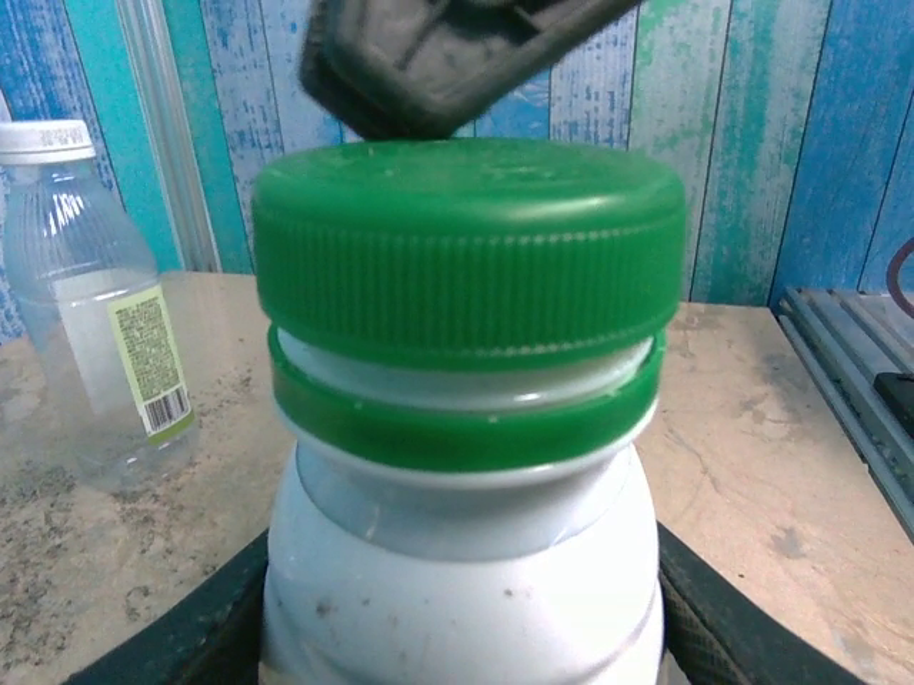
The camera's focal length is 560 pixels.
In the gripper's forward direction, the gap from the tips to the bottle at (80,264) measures 189 millimetres.
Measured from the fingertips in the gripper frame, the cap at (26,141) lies 197 millimetres to the left, 41 millimetres up and 192 millimetres forward.
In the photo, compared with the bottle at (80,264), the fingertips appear lower.
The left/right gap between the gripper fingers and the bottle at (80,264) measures 188 millimetres to the left.
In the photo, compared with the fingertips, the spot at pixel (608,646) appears lower.
